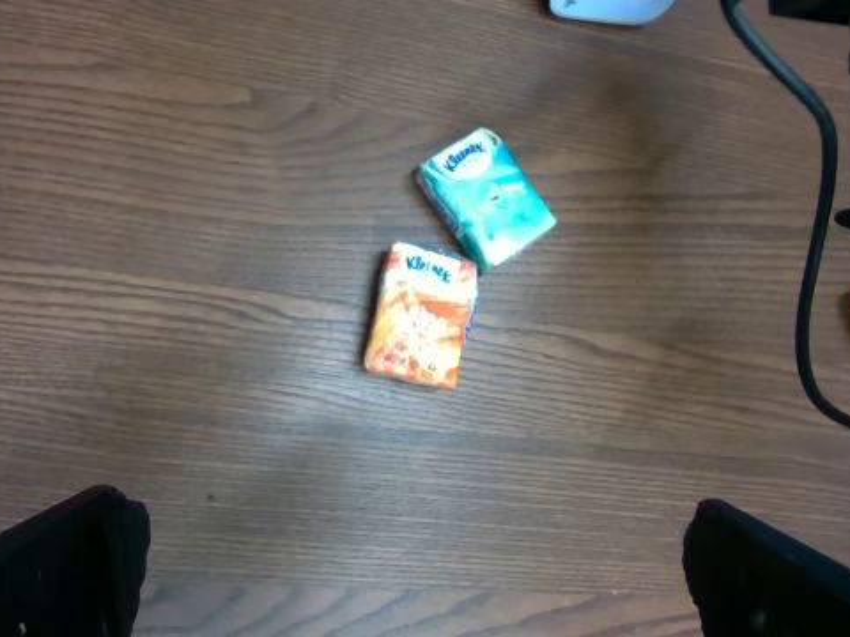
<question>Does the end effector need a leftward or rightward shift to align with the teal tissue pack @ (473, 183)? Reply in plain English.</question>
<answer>In the photo, the teal tissue pack @ (473, 183) is found to the right of the gripper.</answer>
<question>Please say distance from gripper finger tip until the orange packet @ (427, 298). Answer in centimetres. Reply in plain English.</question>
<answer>From the end effector fingertips to the orange packet @ (427, 298) it is 22.9 centimeters.</answer>
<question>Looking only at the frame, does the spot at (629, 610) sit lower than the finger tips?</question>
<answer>Yes.</answer>
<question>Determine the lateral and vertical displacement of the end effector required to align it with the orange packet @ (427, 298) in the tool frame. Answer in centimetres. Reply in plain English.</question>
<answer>Aligning the claw with the orange packet @ (427, 298) in gripper coordinates takes 0.9 centimeters to the right and 5.7 centimeters down.</answer>
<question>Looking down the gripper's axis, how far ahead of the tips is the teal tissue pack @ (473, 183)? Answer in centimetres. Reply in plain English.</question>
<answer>In the gripper's forward direction, the gap from the tips to the teal tissue pack @ (473, 183) measures 26.8 centimeters.</answer>
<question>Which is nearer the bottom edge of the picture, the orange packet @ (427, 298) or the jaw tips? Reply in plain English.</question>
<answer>The jaw tips are closer to the bottom edge than the orange packet @ (427, 298).</answer>
